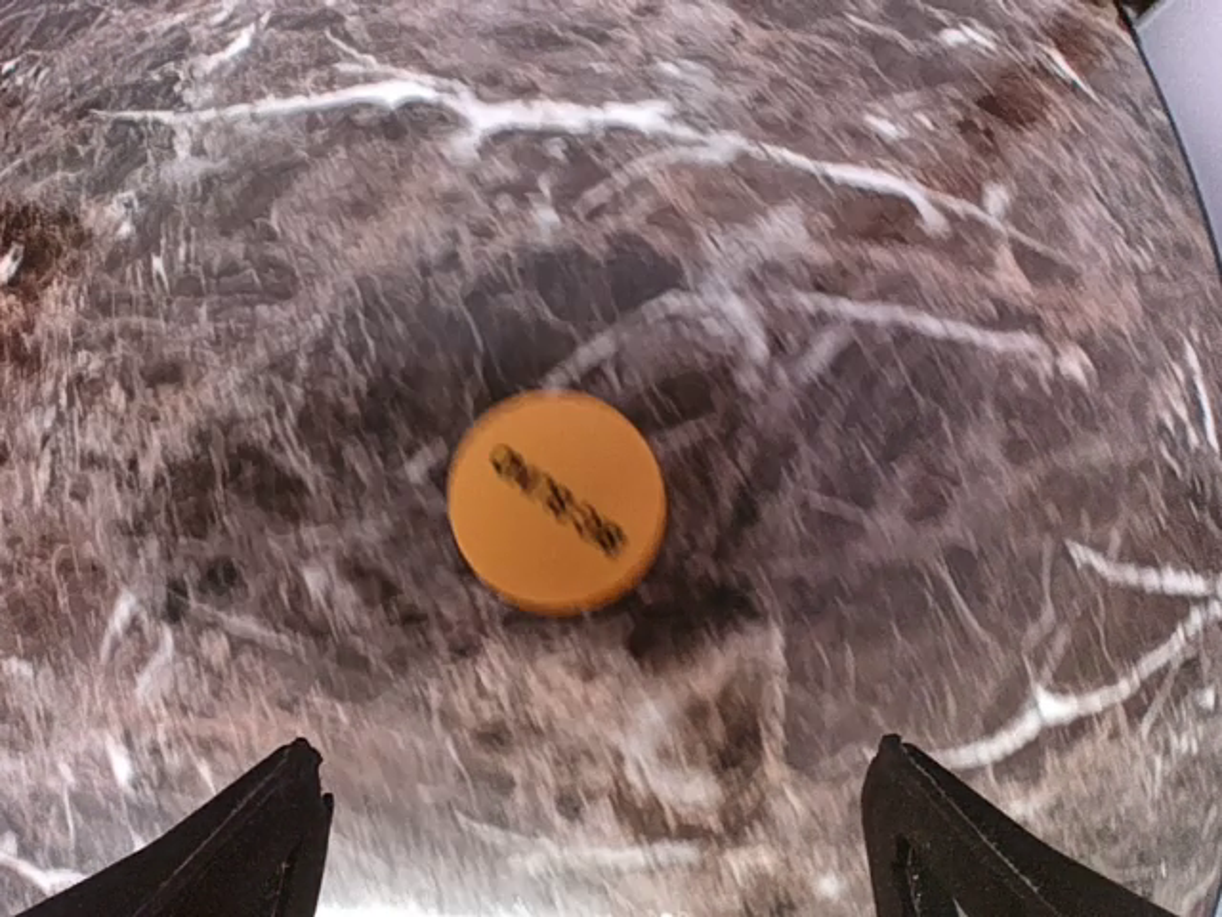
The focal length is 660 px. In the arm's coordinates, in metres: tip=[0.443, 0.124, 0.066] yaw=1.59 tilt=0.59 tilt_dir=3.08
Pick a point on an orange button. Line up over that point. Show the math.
Orange button: at (558, 491)
Spot straight below the gripper: (584, 713)
Error right in the image ≈ -0.006 m
Error up in the image ≈ 0.052 m
Image right, in the arm's axes = (cos(yaw), sin(yaw)) = (cos(1.59), sin(1.59)) = (-0.019, 1.000)
Image up, in the arm's axes = (-sin(yaw), cos(yaw)) = (-1.000, -0.019)
Move = error right × image right + error up × image up = -0.006 × (-0.019, 1.000) + 0.052 × (-1.000, -0.019) = (-0.052, -0.007) m
New position = tip + move = (0.443, 0.124) + (-0.052, -0.007) = (0.391, 0.117) m
Distance to move = √((-0.052)² + (-0.007)²) = 0.052 m
Lined up before the move (within 0.02 m)? 0.052 ≥ 0.02, so no
